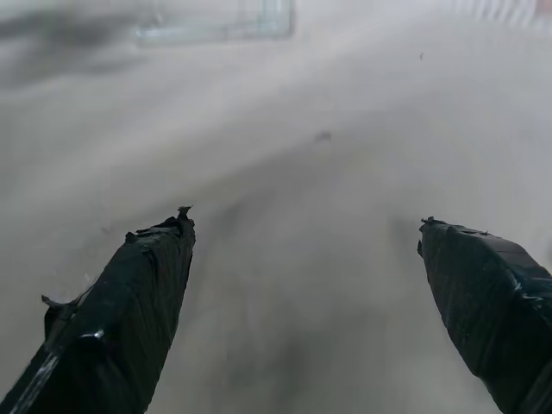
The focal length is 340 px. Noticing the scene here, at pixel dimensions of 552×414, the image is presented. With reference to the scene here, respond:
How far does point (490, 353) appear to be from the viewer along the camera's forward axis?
66 mm

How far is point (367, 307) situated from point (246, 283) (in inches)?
1.54

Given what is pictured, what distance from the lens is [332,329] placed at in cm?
9.5

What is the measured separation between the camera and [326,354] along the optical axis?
0.090 meters

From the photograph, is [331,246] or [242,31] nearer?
[331,246]

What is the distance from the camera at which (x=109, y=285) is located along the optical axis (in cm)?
6.3

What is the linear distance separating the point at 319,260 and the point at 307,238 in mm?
10

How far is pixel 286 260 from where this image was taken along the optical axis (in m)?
0.117

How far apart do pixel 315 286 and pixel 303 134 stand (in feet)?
0.267

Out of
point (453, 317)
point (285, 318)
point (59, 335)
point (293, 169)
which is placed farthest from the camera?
point (293, 169)

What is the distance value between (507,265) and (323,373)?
1.97 inches

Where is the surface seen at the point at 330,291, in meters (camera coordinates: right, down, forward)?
(0.018, 0.026, 0.105)

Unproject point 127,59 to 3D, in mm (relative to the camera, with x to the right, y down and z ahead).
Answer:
(-99, -100, 230)

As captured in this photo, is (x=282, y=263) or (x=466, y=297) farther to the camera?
(x=282, y=263)

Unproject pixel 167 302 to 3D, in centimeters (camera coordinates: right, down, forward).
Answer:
(-2.4, 2.2, 7.7)

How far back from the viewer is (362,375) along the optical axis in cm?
8.0

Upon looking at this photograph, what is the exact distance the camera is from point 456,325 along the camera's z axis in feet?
0.251

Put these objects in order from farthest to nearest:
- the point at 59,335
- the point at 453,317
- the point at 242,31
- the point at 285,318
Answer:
the point at 242,31 > the point at 285,318 > the point at 453,317 > the point at 59,335

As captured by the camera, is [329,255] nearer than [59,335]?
No

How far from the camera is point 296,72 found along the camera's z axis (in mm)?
198

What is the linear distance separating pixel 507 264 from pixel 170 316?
7.2 cm

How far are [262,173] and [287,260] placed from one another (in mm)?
47

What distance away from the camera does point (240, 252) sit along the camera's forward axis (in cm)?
11.9
